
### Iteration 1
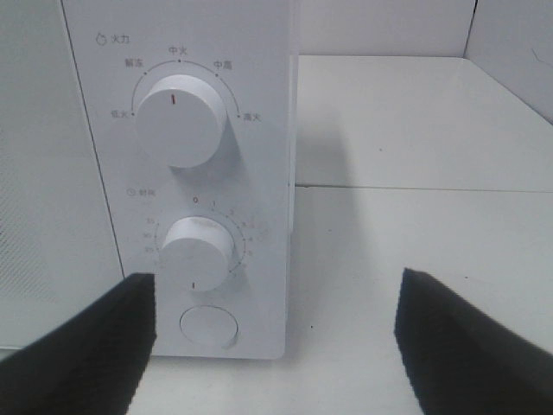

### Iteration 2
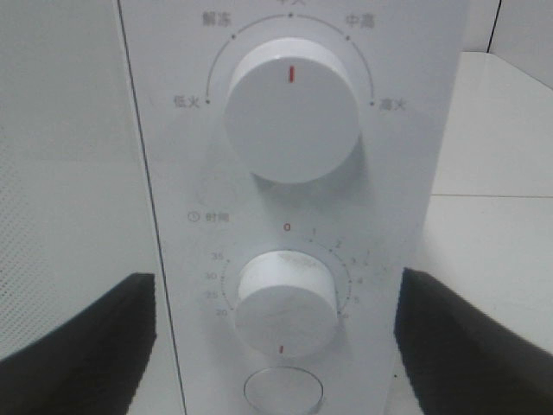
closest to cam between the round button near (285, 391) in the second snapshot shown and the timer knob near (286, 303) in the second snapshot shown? From the camera's viewpoint, the closer of the round button near (285, 391) in the second snapshot shown and the timer knob near (286, 303) in the second snapshot shown is the timer knob.
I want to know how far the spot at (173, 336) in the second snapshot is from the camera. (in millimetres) The image puts the spot at (173, 336) in the second snapshot at a depth of 179 mm.
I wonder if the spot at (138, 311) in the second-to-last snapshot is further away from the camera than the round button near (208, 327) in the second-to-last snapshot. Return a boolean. false
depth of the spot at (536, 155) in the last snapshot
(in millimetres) The spot at (536, 155) in the last snapshot has a depth from the camera of 517 mm.
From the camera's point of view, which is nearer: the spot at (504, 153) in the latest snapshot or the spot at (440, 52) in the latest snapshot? From the camera's viewpoint, the closer of the spot at (504, 153) in the latest snapshot and the spot at (440, 52) in the latest snapshot is the spot at (440, 52) in the latest snapshot.
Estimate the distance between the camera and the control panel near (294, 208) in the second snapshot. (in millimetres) The camera depth at the control panel near (294, 208) in the second snapshot is 146 mm.
